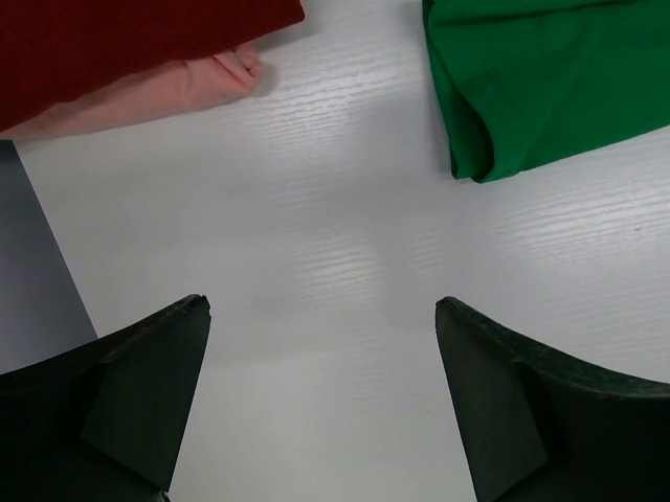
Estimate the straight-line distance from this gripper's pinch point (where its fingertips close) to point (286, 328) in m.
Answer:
0.135

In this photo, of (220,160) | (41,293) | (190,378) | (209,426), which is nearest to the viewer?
(190,378)

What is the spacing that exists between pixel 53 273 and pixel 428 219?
0.253m

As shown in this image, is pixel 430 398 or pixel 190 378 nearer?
pixel 190 378

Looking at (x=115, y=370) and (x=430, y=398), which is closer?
(x=115, y=370)

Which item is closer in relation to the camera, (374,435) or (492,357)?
(492,357)

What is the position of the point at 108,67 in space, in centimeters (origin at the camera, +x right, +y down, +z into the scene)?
(-10.5, -8.7, 18.5)

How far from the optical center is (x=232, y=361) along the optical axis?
28.9 centimetres

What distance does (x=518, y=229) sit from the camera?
9.56 inches

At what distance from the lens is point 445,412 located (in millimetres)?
288

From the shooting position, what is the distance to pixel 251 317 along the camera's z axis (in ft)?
0.908

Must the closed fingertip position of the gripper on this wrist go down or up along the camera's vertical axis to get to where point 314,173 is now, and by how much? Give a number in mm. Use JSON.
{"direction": "up", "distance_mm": 66}

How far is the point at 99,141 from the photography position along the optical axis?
24.6cm

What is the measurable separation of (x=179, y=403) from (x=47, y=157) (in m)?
0.214

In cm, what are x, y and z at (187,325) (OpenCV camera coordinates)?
(-4.7, 2.2, 12.8)

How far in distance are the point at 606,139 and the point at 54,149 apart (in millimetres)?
319

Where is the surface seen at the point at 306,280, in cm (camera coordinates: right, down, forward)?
(-2.0, 1.5, 26.5)

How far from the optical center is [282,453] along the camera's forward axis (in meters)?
0.313

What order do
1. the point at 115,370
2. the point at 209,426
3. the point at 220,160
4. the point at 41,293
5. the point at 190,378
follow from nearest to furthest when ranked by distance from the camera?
the point at 115,370, the point at 190,378, the point at 220,160, the point at 41,293, the point at 209,426

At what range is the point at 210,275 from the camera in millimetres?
269

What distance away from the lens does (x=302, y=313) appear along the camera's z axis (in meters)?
0.273

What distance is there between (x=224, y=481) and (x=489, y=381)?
30.3 cm

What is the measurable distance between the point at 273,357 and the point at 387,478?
133 mm

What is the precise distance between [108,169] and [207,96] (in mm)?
89

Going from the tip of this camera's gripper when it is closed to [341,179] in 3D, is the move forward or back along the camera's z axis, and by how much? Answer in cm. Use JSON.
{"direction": "forward", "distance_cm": 9.3}

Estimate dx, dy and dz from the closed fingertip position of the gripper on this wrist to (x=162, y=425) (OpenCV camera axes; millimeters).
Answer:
(-42, 30, -39)

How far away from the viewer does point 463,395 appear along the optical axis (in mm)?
117
